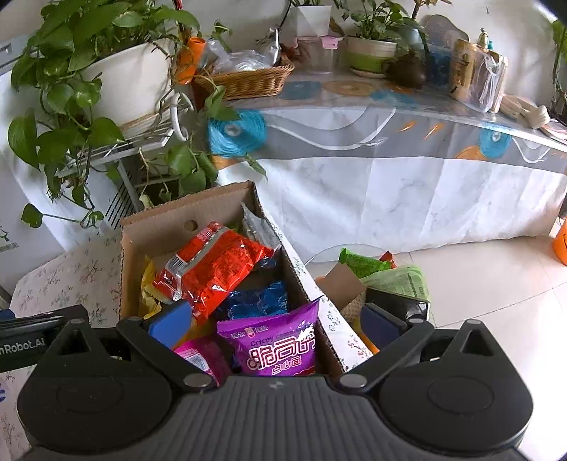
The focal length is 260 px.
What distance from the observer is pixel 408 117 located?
1.297 ft

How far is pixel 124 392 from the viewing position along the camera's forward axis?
0.05m

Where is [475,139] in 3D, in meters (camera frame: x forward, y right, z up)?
(0.412, 0.429, 0.221)

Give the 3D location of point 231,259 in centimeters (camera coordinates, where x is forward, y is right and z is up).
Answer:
(23.5, -3.9, -1.6)

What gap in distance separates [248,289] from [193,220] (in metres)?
0.13

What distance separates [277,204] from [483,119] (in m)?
0.51

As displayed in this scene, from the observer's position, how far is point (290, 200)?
0.54 m

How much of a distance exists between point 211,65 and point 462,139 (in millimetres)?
529

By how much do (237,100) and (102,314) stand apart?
0.44 meters

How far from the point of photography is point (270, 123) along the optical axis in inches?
16.12

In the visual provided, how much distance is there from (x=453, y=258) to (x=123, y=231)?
803mm

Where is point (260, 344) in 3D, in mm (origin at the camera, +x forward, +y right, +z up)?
(186, -11, -76)

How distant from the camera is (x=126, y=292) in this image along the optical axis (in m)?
0.27

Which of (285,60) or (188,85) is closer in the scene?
(188,85)

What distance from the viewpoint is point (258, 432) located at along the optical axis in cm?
4.0

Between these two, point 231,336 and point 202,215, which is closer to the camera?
point 231,336

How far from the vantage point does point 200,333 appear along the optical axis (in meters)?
0.23

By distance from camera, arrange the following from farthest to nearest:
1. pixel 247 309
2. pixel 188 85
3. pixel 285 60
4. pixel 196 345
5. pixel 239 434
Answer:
pixel 285 60 → pixel 188 85 → pixel 247 309 → pixel 196 345 → pixel 239 434

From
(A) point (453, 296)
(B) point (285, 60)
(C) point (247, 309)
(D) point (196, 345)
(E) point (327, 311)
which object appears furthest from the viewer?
(A) point (453, 296)

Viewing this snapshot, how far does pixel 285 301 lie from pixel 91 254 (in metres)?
0.39

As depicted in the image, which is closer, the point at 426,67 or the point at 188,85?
the point at 188,85

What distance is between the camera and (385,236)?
0.63 m

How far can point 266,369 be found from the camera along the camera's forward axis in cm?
18.5
